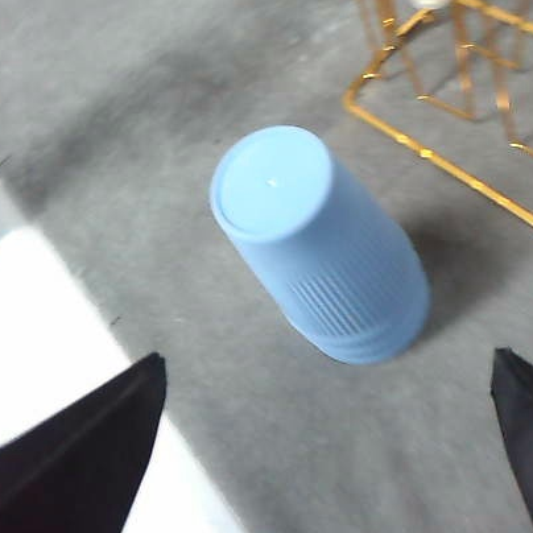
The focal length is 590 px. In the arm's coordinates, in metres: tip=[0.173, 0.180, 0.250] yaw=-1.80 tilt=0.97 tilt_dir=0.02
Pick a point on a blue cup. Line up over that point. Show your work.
Blue cup: pixel (331, 256)
Going straight down, the gripper lands at: (469, 508)
Offset right in the picture ≈ -0.036 m
Offset up in the picture ≈ 0.090 m
Picture right, in the arm's axes = (cos(yaw), sin(yaw)) = (cos(-1.80), sin(-1.80)) = (-0.227, -0.974)
Picture up, in the arm's axes = (-sin(yaw), cos(yaw)) = (0.974, -0.227)
Move = offset right · picture right + offset up · picture up = -0.036 · (-0.227, -0.974) + 0.090 · (0.974, -0.227) = (0.096, 0.015) m
Target = tip + move = (0.173, 0.180) + (0.096, 0.015) = (0.269, 0.195) m
Distance to move = √(0.096² + 0.015²) = 0.097 m
Lined up before the move (within 0.02 m)? 0.097 ≥ 0.02, so no
